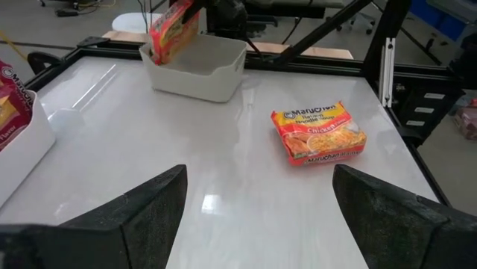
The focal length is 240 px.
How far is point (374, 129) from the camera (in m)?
0.448
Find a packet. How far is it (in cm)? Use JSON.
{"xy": [323, 138], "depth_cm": 37.4}
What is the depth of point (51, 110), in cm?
45.1
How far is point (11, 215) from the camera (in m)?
0.298
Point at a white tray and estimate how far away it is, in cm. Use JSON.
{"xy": [22, 153], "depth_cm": 32.6}
